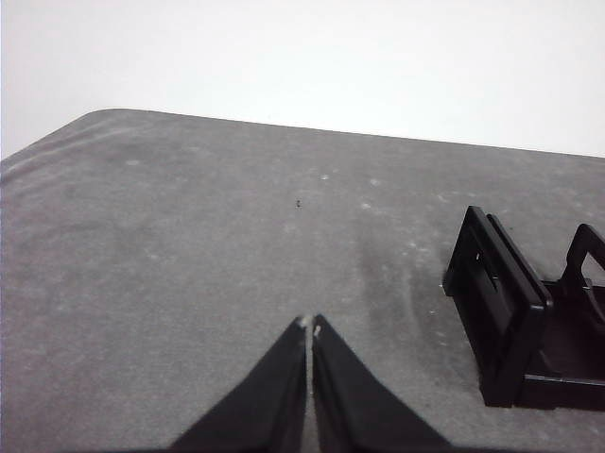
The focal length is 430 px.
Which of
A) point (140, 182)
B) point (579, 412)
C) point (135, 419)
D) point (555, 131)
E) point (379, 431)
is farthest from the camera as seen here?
point (555, 131)

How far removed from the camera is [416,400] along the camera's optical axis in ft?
0.861

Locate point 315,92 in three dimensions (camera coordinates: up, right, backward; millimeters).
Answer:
(213, 9, -682)

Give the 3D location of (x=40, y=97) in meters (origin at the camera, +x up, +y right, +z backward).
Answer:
(0.213, -0.442, -0.707)

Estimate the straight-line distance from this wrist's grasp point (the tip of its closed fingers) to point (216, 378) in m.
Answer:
0.164

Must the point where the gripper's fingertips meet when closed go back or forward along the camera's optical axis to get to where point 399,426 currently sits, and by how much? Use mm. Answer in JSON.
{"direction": "back", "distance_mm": 52}

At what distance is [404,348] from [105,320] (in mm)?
208

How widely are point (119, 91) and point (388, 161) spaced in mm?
445

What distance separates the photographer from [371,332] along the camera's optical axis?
1.016ft

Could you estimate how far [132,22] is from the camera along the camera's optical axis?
0.644 m

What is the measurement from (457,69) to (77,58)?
23.07 inches

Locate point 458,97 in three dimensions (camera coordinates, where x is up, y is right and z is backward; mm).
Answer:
(203, 232, -675)

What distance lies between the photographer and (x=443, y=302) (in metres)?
0.348

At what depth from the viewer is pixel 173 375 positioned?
0.863 feet

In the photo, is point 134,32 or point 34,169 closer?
point 34,169

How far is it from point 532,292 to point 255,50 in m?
0.557

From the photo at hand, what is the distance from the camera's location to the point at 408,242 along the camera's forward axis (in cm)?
42.7

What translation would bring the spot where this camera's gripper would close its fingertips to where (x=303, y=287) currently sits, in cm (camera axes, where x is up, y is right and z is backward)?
(-2.0, -0.6, -22.5)

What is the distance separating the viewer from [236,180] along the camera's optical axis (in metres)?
0.517

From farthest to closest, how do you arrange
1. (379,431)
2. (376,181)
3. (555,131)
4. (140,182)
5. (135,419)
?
(555,131)
(376,181)
(140,182)
(135,419)
(379,431)

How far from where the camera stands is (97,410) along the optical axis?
0.238 m

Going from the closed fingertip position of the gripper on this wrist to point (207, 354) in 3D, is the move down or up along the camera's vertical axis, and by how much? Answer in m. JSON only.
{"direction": "down", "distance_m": 0.053}

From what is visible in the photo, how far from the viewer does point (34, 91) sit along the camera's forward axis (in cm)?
70.2

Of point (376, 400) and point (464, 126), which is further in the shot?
point (464, 126)

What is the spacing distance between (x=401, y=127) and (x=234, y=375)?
0.541 m

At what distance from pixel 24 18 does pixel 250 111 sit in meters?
0.362

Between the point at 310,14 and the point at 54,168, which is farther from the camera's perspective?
the point at 310,14
